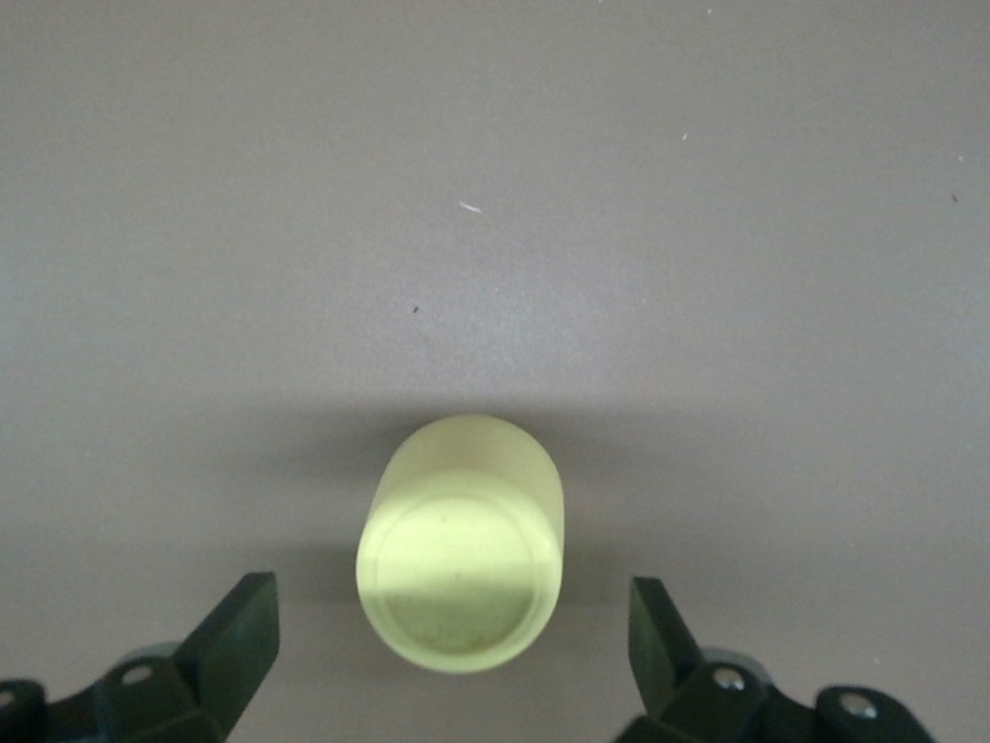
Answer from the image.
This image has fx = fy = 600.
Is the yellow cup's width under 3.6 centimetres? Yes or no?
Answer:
no
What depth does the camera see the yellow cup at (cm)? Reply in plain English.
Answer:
The scene depth at the yellow cup is 16.1 centimetres.
